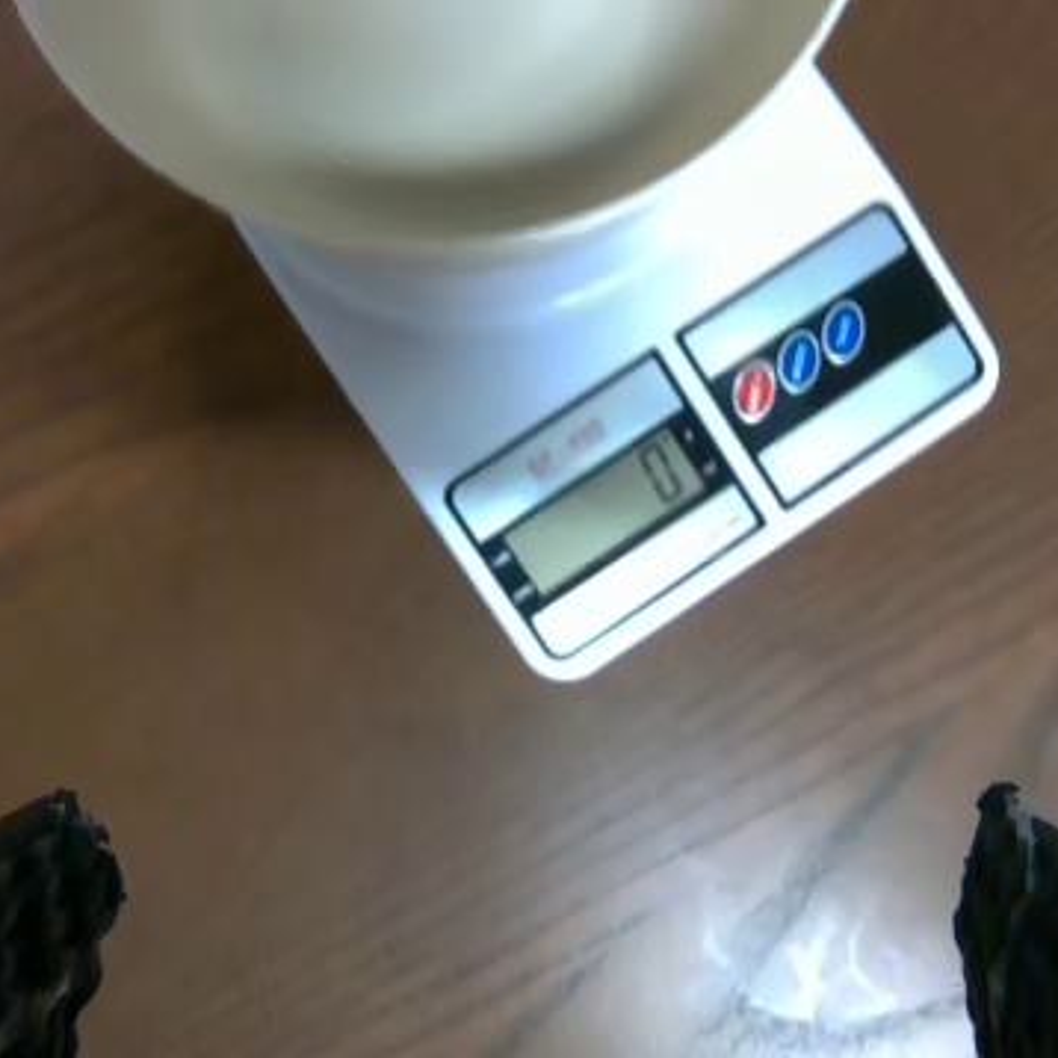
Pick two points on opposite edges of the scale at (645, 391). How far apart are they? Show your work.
True size ~ 15.1 cm
Edge pixels: (394, 461), (870, 148)
Size in the image = sqrt((870 - 394)**2 + (461 - 148)**2) = 570 px
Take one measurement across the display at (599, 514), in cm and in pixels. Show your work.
True size ~ 5.1 cm
Edge pixels: (523, 565), (687, 458)
Size in the image = sqrt((687 - 523)**2 + (565 - 458)**2) = 196 px
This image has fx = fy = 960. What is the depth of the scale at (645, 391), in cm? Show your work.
Depth = focal length * true size / size in the image = 960 * 15.1 / 570 = 25.4 cm
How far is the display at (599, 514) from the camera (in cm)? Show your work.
Depth = focal length * true size / size in the image = 960 * 5.1 / 196 = 25.0 cm
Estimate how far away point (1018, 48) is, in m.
0.28
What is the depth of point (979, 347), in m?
0.26
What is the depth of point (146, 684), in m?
0.27
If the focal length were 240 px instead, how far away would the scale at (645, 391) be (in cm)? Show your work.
Depth = focal length * true size / size in the image = 240 * 15.1 / 570 = 6.4 cm
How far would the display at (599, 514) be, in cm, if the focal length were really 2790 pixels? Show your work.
Depth = focal length * true size / size in the image = 2790 * 5.1 / 196 = 72.6 cm
